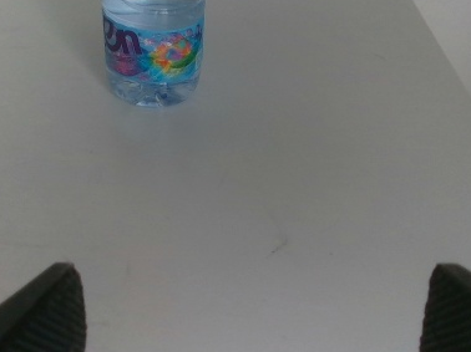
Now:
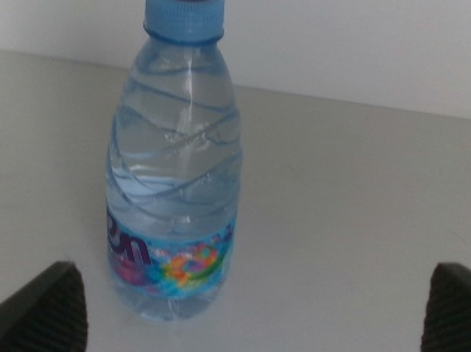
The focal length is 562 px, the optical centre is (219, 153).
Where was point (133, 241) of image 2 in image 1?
[127, 35]
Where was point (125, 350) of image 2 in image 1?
[127, 125]
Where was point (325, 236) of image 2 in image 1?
[276, 60]
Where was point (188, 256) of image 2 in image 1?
[169, 45]
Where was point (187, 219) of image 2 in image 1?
[166, 12]
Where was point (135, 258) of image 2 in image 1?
[129, 50]
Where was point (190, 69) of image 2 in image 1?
out of view
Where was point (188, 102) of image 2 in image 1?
out of view
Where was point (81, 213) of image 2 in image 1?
[78, 50]
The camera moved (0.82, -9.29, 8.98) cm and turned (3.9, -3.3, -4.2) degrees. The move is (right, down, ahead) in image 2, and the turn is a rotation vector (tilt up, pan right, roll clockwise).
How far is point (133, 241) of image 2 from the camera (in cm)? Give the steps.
Same point in image 1: (127, 35)
Lens distortion: small
Without the rotation = (127, 35) rotated by (-3.9, 3.3, 4.2) degrees = (168, 70)
Disparity in y = 70 - 241 = -171 px
Pixels from centre = 70 - 153 = -83 px
Depth = (focal length * move down - pixels from centre * move ahead) / disparity = (562 * (-9.29) - (-83) * 8.98) / (-171) = (-5220.98 - (-745.34)) / (-171) = -4475.64 / (-171) = 26.2 cm
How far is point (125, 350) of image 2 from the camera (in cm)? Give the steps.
Same point in image 1: (127, 125)
Lens distortion: small
Without the rotation = (127, 125) rotated by (-3.9, 3.3, 4.2) degrees = (161, 158)
Disparity in y = 158 - 350 = -192 px
Pixels from centre = 158 - 153 = 5 px
Depth = (focal length * move down - pixels from centre * move ahead) / disparity = (562 * (-9.29) - 5 * 8.98) / (-192) = (-5220.98 - 44.9) / (-192) = -5265.88 / (-192) = 27.4 cm
